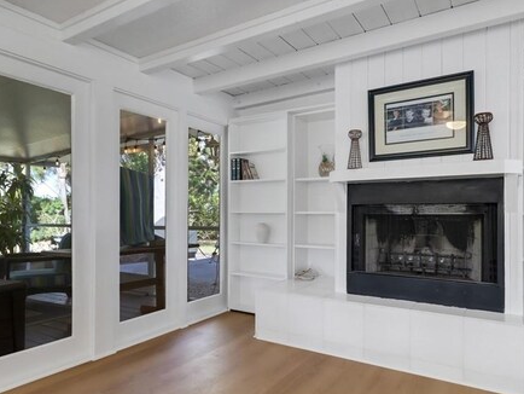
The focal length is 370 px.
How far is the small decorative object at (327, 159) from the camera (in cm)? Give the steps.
Endpoints: (326, 146), (325, 177)
Physical span ≈ 32.0 cm
Span in pixels = √((326 − 325)² + (177 − 146)²) = 31 px
Depth = focal length × physical span ÷ span in pixels = 370 × 32.0 ÷ 31 = 381.9 cm
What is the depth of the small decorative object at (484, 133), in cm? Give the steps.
Endpoints: (483, 112), (483, 160)
Physical span ≈ 34.2 cm
Span in pixels = 160 − 112 = 48 px
Depth = focal length × physical span ÷ span in pixels = 370 × 34.2 ÷ 48 = 263.6 cm
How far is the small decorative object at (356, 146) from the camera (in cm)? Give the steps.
Endpoints: (355, 128), (354, 169)
Physical span ≈ 34.4 cm
Span in pixels = √((355 − 354)² + (169 − 128)²) = 41 px
Depth = focal length × physical span ÷ span in pixels = 370 × 34.4 ÷ 41 = 310.4 cm
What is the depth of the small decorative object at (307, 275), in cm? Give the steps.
Endpoints: (294, 275), (318, 275)
Physical span ≈ 25.0 cm
Span in pixels = 318 − 294 = 24 px
Depth = focal length × physical span ÷ span in pixels = 370 × 25.0 ÷ 24 = 385.4 cm
